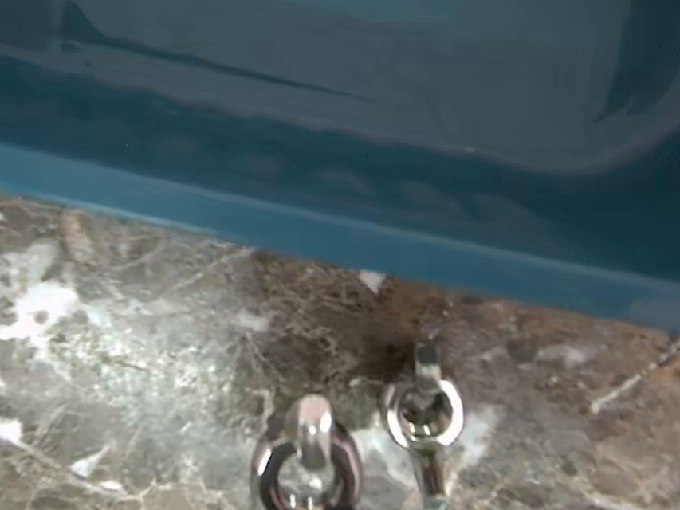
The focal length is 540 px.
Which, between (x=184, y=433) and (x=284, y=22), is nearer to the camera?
(x=284, y=22)

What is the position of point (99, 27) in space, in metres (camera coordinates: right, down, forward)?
(-0.056, -0.049, 0.118)

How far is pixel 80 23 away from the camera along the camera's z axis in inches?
4.64

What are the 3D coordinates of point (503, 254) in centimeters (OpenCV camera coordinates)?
(1.9, 0.0, 6.6)

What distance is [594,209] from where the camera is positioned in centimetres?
12.0

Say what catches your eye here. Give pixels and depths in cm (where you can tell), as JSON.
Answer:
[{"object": "storage box", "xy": [113, 206], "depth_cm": 6.3}, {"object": "wing nut", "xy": [306, 451]}]

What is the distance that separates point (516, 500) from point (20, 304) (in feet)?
0.45

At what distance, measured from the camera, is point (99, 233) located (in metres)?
0.13

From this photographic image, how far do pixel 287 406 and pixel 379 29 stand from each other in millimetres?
88

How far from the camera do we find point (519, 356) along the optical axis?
0.14 m

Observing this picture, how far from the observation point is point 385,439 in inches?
5.62

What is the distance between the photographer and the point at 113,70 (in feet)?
0.39

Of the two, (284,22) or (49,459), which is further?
(49,459)

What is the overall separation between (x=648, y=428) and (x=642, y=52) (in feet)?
0.28

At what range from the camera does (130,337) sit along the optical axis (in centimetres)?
13.6

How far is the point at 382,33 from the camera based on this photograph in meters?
0.12

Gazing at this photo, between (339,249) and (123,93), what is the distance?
0.263 ft
